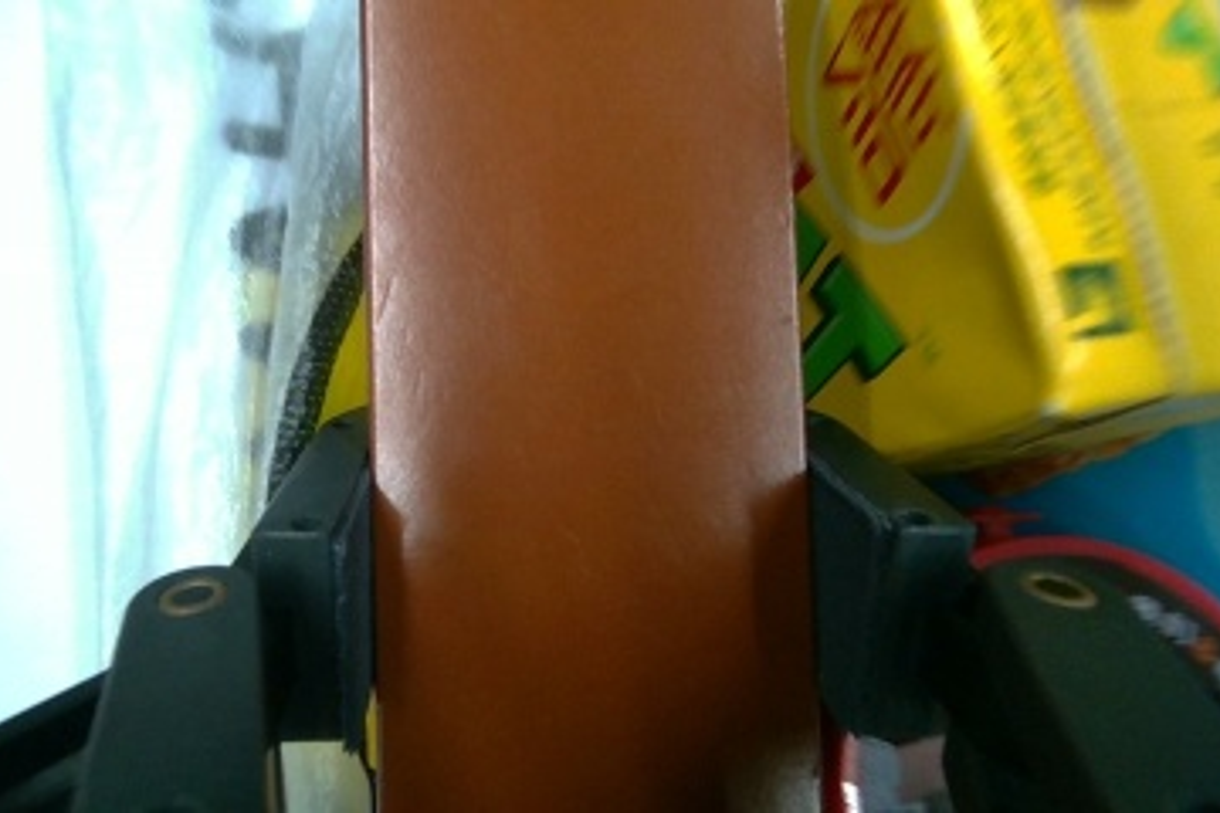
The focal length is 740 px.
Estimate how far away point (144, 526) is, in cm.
15.7
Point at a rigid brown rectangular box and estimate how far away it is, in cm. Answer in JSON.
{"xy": [574, 370], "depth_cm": 8.0}
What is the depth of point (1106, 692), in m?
0.05
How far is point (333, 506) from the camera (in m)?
0.07
